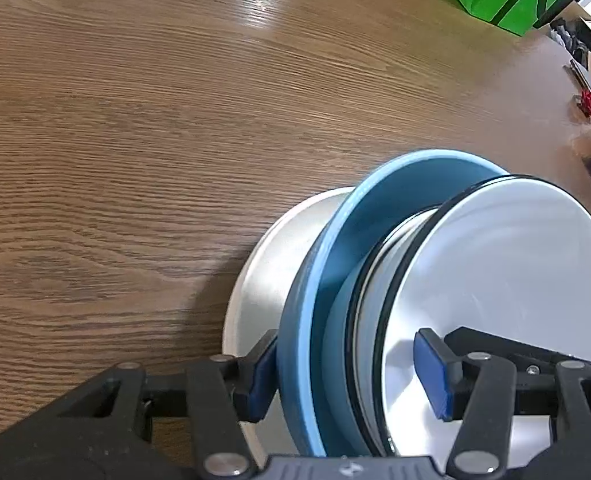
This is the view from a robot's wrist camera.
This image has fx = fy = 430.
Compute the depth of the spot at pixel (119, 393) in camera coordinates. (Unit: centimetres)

around 8.4 centimetres

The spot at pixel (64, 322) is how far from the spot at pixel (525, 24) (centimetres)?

around 81.7 centimetres

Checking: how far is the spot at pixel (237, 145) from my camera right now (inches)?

around 10.6 inches

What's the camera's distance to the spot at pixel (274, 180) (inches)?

around 10.6 inches

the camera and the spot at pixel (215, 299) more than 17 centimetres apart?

yes

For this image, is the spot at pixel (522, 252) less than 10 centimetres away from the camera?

no

